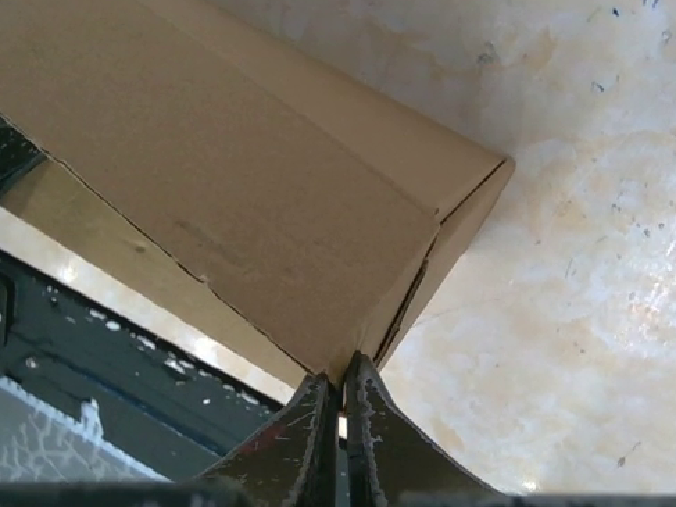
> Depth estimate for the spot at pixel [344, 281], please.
approximately 0.134 m
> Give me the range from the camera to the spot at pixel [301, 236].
approximately 0.139 m
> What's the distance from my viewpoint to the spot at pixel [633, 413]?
approximately 0.334 m
